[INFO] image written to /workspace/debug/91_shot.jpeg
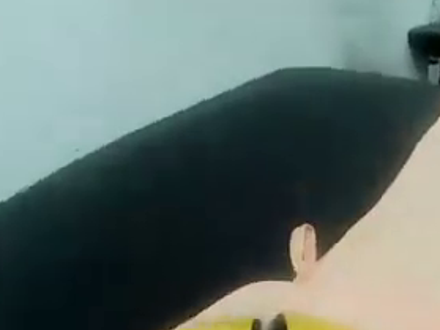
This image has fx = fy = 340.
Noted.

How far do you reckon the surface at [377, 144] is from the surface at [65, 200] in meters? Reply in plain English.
I'd say 0.325 m.

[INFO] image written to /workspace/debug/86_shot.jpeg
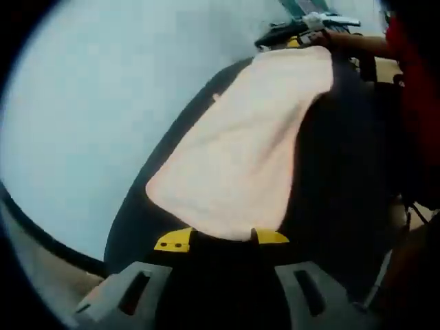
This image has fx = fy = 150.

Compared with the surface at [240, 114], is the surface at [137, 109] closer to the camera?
No.

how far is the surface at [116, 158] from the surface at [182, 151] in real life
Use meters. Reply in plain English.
It's about 0.333 m.

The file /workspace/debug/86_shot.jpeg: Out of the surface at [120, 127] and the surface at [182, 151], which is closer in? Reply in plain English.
The surface at [182, 151] is nearer the lens.

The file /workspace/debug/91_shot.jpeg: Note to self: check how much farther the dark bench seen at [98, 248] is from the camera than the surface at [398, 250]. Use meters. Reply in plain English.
0.072 m, approximately.

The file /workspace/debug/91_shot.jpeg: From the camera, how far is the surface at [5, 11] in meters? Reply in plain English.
Close to 0.310 m.

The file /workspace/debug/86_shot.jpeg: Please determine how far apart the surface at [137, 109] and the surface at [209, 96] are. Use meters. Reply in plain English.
The distance is about 0.304 m.

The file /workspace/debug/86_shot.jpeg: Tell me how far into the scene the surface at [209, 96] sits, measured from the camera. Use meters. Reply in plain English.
About 0.528 m.

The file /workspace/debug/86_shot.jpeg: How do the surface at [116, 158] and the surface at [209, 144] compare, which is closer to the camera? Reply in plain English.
The surface at [209, 144] is closer to the camera.

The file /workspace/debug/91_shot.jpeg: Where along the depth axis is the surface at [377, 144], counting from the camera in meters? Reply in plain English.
It's roughly 0.298 m from the lens.

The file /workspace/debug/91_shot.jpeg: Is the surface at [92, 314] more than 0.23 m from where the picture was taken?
No.

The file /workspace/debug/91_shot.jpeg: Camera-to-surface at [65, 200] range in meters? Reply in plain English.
0.329 m.

